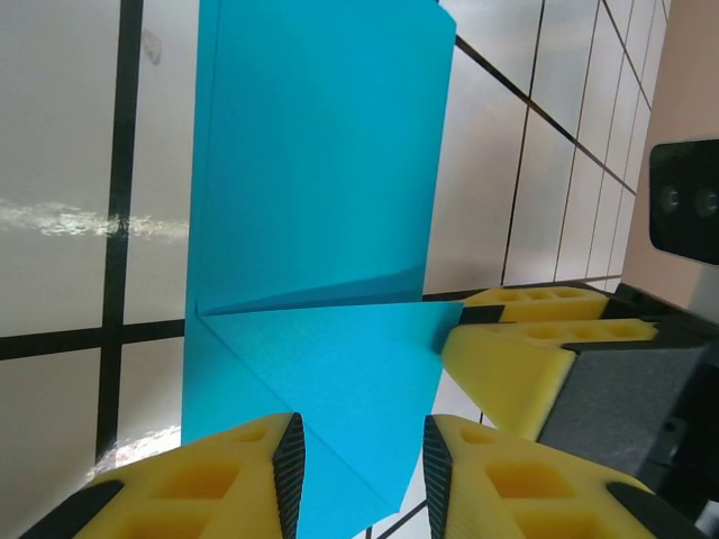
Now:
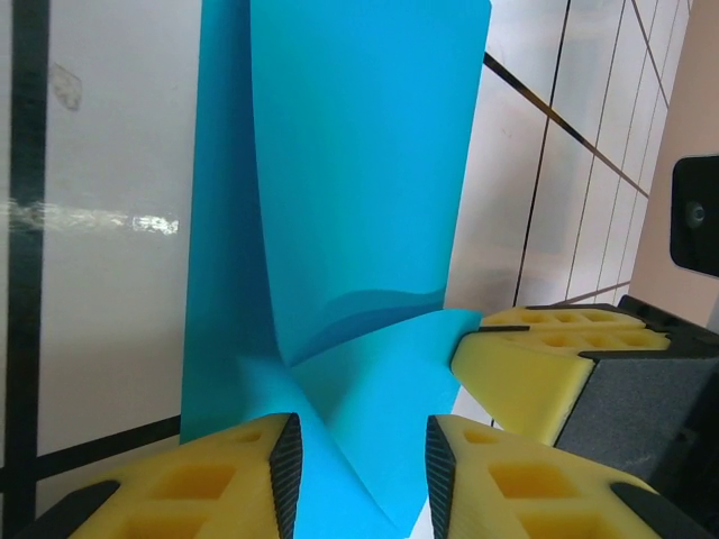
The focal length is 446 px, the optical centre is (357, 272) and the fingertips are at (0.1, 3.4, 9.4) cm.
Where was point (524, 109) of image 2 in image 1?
[503, 98]
